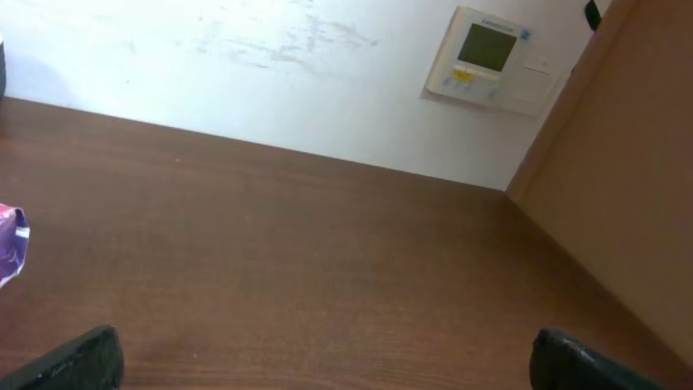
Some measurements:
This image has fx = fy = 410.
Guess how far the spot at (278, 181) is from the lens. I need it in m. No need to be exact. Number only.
0.54
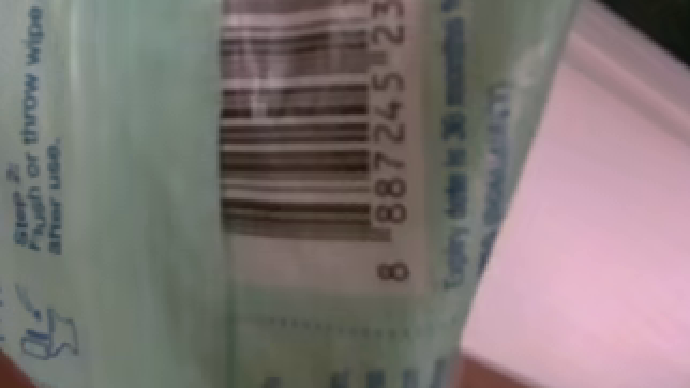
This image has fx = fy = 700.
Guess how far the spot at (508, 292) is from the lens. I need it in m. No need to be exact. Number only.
0.73
